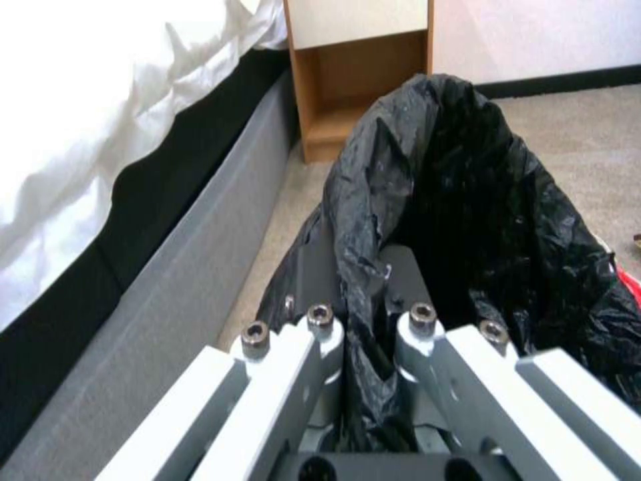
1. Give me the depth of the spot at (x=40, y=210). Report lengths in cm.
About 28.7 centimetres.
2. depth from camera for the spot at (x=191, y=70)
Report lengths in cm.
About 52.5 centimetres.
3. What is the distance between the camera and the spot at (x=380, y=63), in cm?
About 118.5 centimetres.
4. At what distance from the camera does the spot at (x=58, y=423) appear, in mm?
About 358 millimetres.
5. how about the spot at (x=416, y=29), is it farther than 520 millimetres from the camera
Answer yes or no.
Yes.
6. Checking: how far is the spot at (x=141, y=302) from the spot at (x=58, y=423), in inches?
About 5.7 inches.
